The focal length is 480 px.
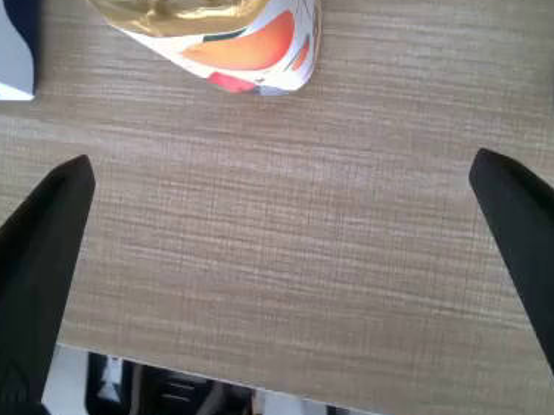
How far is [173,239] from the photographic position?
0.856 ft

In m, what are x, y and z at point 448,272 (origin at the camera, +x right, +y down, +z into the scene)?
(0.083, 0.032, 0.242)

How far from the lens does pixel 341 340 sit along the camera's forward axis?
9.88 inches

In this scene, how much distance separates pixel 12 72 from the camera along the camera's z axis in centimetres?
25.5

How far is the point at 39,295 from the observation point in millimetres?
89

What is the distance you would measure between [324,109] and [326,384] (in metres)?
0.141

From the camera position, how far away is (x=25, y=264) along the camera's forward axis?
85mm

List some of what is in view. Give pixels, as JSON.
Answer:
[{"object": "bottle", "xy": [198, 5]}]

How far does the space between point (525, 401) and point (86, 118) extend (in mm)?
270

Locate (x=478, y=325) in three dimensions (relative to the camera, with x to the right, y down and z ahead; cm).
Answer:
(9.6, 5.7, 24.2)

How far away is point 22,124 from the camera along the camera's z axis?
0.273 meters

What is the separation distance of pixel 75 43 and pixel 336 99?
0.501 ft

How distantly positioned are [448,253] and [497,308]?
0.034 metres

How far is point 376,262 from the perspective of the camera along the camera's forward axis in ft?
0.809

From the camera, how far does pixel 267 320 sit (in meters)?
0.255
